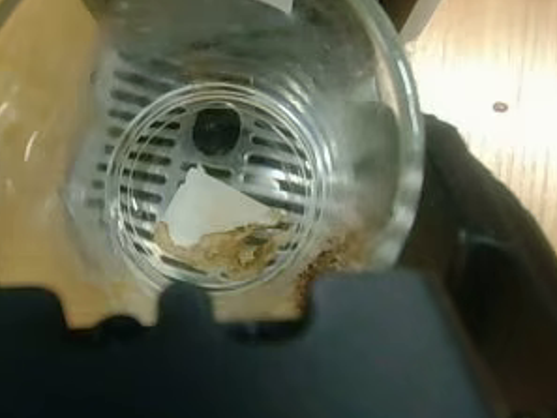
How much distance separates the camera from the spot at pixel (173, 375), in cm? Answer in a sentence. It's about 5.1 cm away.
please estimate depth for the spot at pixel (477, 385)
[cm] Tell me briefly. Close to 5.4 cm.
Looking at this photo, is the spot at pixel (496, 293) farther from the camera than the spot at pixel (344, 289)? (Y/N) Y
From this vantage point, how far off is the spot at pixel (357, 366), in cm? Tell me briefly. 5.4 cm from the camera.
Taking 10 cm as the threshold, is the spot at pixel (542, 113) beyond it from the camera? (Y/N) Y
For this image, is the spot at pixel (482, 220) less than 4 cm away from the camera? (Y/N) N
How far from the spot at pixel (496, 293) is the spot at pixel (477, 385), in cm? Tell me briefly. About 4.0 cm apart.
